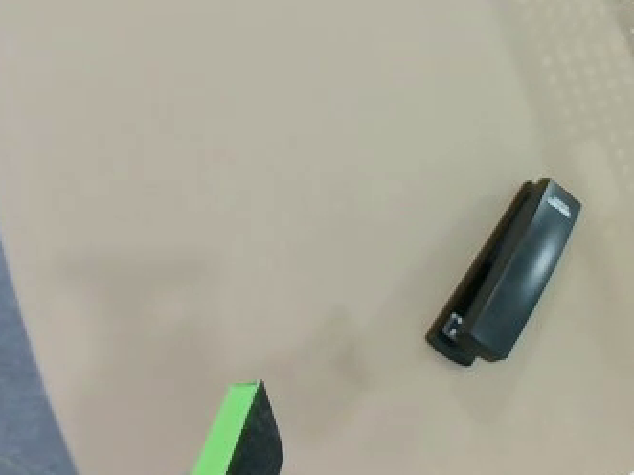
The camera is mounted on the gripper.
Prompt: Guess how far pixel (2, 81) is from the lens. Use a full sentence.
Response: The camera sees pixel (2, 81) at a depth of 38.1 cm.

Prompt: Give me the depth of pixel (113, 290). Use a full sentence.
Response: Looking through the camera, pixel (113, 290) is about 38.3 cm away.

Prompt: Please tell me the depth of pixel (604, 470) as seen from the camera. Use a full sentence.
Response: Pixel (604, 470) sits 41.7 cm from the camera.

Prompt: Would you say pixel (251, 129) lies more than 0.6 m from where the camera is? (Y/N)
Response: N

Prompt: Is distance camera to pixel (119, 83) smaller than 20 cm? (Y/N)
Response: N

